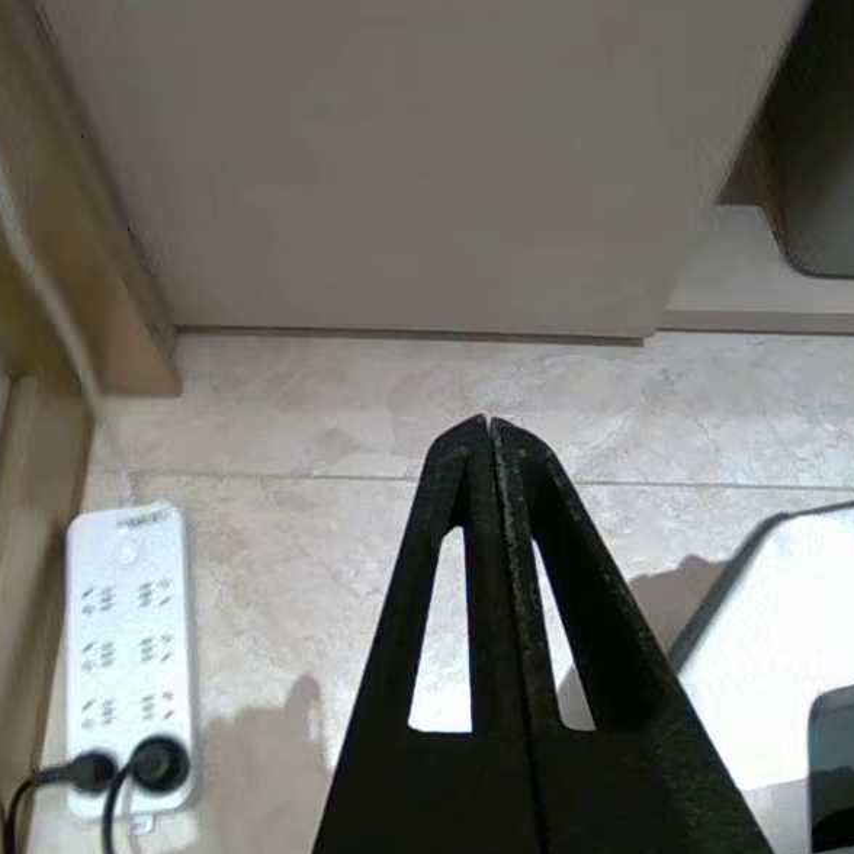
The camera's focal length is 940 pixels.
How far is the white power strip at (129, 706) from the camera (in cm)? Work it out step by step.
Actual size ≈ 24.1 cm
Edges: (118, 508), (136, 814)
Apparent size = √((136 − 118)² + (814 − 508)²) = 307 px
Distance = focal length × actual size ÷ apparent size = 940 × 24.1 ÷ 307 = 73.8 cm
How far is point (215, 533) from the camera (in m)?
0.79
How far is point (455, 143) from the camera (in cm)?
60.8
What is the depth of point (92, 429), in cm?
83.3
